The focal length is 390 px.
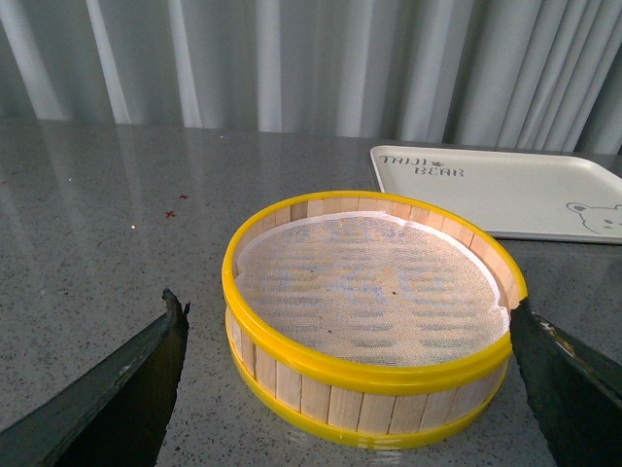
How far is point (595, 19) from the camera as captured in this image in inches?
24.15

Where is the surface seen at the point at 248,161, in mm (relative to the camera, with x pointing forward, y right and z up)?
(616, -99, 125)

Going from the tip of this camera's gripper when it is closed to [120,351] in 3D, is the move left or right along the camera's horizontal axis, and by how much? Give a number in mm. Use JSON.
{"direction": "left", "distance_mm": 48}

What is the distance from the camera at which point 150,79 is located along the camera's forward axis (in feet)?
2.36

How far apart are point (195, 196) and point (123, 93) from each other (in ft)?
1.15

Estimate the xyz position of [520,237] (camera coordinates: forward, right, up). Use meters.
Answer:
(0.450, 0.245, 0.002)

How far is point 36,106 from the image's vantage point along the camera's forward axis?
73.6 cm

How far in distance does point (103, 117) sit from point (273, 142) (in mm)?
360

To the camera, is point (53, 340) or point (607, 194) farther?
point (607, 194)

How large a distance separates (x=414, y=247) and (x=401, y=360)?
13.5 centimetres

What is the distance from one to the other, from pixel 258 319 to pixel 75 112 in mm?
748

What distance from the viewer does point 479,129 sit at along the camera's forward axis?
0.73 metres

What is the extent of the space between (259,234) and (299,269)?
0.05 meters

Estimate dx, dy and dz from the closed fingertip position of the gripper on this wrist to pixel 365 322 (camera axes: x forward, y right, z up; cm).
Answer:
(18.8, 3.2, -4.0)

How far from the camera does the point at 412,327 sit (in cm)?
28.5

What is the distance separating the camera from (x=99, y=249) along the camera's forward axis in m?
0.40

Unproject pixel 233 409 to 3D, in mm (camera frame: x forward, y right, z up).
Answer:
(252, -50, -111)

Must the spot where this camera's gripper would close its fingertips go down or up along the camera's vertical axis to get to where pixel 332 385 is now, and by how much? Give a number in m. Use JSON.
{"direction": "down", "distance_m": 0.057}

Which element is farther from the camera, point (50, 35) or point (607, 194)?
point (50, 35)

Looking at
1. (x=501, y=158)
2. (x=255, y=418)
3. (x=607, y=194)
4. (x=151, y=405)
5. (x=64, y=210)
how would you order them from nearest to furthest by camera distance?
(x=151, y=405), (x=255, y=418), (x=64, y=210), (x=607, y=194), (x=501, y=158)

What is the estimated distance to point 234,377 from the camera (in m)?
0.27

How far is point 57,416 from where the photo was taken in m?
0.06

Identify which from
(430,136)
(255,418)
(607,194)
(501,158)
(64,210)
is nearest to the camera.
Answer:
(255,418)

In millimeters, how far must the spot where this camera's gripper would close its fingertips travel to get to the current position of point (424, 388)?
125

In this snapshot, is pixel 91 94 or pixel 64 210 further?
pixel 91 94

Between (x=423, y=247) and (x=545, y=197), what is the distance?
31.4 centimetres

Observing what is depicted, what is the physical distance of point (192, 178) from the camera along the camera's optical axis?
55.0 cm
